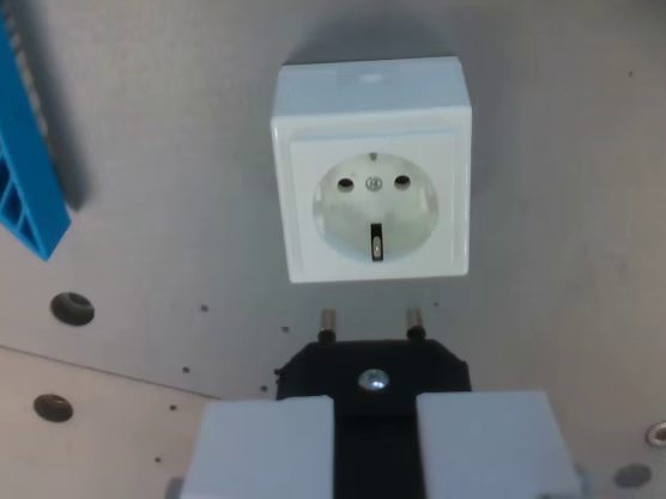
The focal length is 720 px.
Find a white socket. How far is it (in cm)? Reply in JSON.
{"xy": [371, 137], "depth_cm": 21.5}
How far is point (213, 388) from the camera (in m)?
0.329
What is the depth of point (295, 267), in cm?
23.8
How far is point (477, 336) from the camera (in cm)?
31.3
